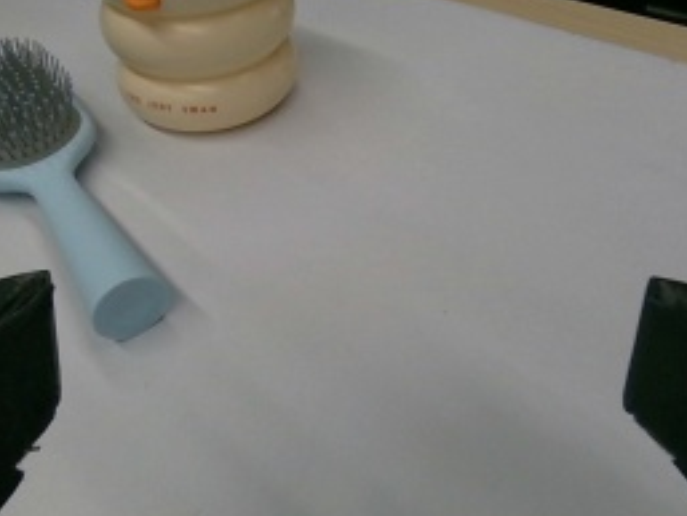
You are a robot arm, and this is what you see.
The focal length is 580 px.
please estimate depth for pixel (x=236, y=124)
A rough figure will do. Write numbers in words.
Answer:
twelve inches
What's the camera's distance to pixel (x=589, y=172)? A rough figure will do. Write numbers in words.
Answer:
eleven inches
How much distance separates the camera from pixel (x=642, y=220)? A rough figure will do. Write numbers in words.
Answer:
ten inches
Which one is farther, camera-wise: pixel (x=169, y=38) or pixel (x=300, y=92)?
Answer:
pixel (x=300, y=92)
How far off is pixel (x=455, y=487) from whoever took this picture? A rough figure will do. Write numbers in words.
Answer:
seven inches
